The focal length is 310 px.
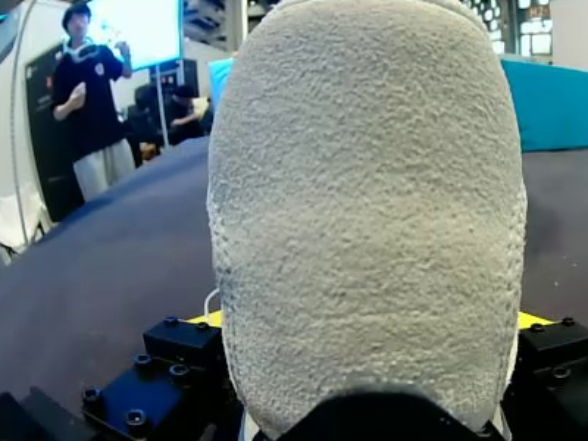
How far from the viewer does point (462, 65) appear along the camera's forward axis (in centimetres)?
4.5

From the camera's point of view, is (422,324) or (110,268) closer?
(422,324)

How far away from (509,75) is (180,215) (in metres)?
0.447

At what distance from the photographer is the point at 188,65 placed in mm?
4367

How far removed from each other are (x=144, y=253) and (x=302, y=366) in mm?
233

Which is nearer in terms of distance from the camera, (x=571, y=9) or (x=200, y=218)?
(x=200, y=218)

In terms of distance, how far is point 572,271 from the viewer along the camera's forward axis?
128 mm

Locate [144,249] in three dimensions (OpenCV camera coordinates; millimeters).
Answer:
(-135, 27, 254)

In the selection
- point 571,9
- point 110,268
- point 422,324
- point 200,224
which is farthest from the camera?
point 571,9

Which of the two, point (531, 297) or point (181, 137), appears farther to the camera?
point (181, 137)

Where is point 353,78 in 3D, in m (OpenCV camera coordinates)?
(0.009, -0.024, 0.048)

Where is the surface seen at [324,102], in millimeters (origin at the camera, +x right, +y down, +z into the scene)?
(5, -20, 50)

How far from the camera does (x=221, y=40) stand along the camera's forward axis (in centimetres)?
526.8

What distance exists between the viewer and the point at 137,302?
183 millimetres

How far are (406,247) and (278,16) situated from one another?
5.1 cm

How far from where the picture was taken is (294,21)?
51mm

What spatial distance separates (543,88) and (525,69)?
0.046 meters

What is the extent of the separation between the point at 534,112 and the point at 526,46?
248.04 inches

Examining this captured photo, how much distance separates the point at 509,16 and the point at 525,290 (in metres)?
7.023

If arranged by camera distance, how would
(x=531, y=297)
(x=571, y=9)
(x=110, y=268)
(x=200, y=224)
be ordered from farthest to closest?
(x=571, y=9) → (x=200, y=224) → (x=110, y=268) → (x=531, y=297)

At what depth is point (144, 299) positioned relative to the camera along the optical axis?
18.5cm

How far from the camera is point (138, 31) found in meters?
1.605

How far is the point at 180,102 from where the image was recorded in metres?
3.456
